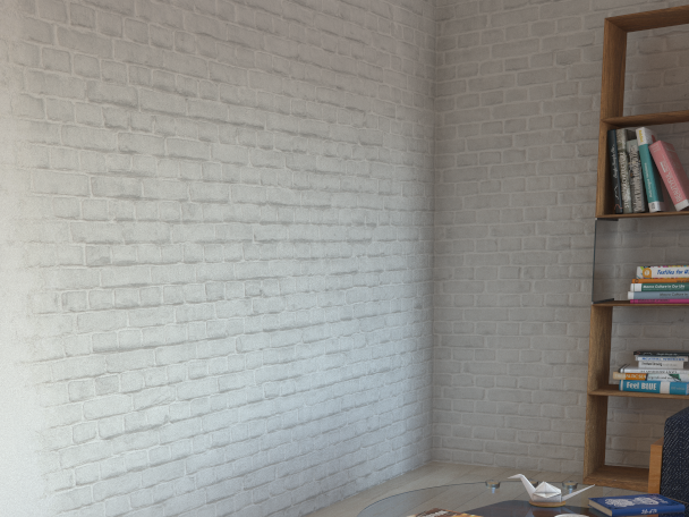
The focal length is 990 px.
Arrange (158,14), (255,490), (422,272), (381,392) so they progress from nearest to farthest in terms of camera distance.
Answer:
(158,14) → (255,490) → (381,392) → (422,272)

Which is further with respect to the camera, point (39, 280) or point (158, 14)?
point (158, 14)

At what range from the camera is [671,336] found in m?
5.12

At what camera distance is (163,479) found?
3.65 m

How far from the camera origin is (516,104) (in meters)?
5.54

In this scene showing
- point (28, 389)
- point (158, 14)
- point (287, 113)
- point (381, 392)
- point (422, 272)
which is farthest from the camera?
point (422, 272)

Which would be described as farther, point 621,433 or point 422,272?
point 422,272

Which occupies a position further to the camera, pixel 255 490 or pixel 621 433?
pixel 621 433

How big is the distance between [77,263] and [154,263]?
0.39 meters

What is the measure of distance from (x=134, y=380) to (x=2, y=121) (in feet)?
3.20

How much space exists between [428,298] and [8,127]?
305 centimetres

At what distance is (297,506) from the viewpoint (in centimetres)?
447

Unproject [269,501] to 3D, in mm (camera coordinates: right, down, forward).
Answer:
(-327, 1052, 4266)

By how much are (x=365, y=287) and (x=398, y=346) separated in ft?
1.59

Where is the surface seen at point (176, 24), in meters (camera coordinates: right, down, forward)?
(-0.61, -0.82, 3.84)

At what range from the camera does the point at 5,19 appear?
3.13m

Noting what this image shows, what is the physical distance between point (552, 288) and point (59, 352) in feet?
9.81

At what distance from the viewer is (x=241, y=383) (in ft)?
13.5

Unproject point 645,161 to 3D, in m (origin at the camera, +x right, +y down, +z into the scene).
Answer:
(1.37, -0.41, 4.87)

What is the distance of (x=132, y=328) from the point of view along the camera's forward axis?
11.6 feet

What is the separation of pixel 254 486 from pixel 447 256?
206 centimetres

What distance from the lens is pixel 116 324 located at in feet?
11.4

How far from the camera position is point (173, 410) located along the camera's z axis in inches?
147
